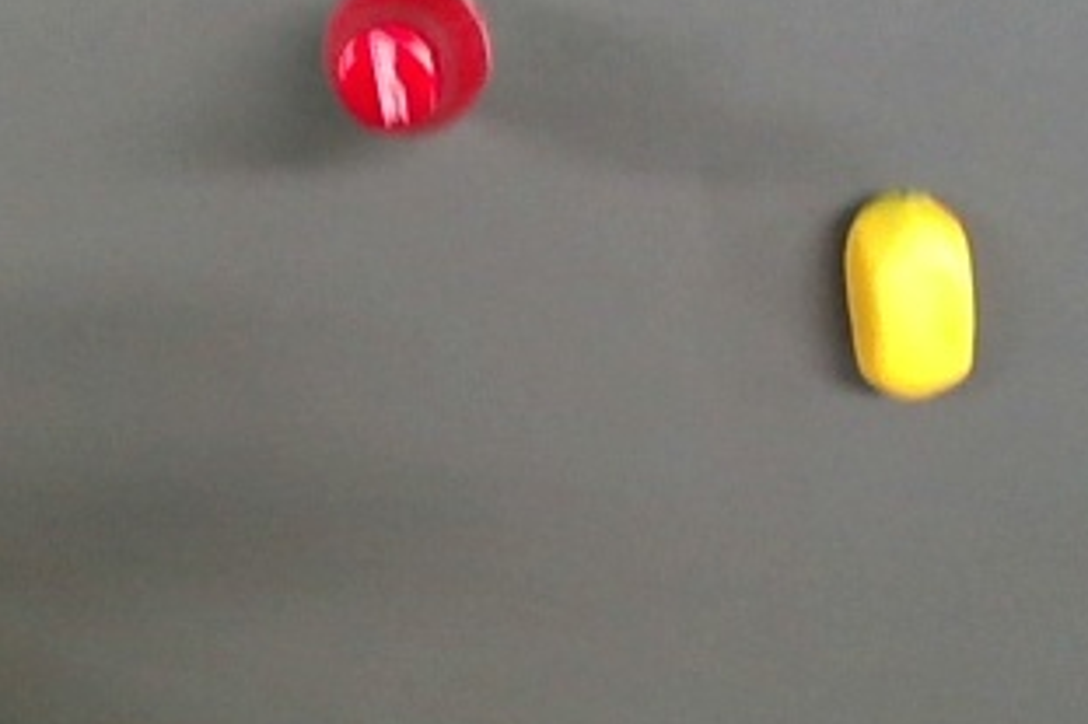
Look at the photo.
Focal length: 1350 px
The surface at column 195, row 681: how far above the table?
0 millimeters.

